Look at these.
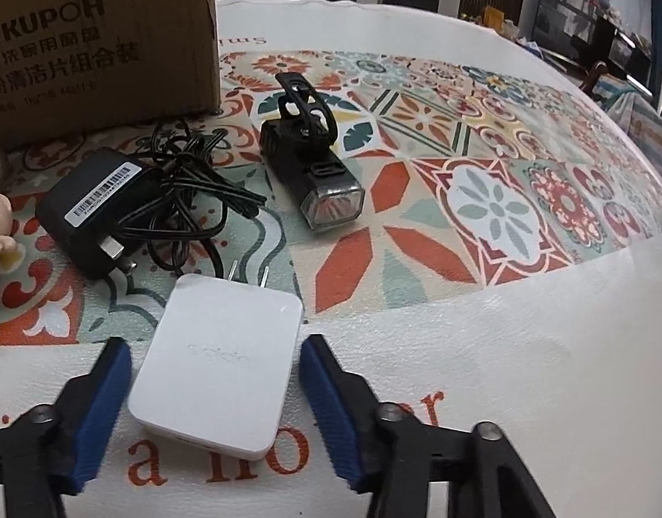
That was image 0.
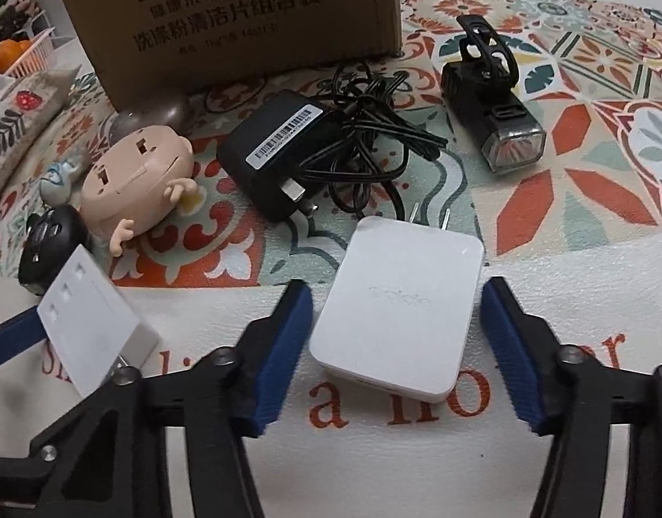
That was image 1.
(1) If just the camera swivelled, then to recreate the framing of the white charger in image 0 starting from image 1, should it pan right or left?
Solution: Right
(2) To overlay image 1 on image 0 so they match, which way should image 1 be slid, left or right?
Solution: Left
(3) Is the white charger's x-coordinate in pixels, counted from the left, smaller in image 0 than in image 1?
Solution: Yes
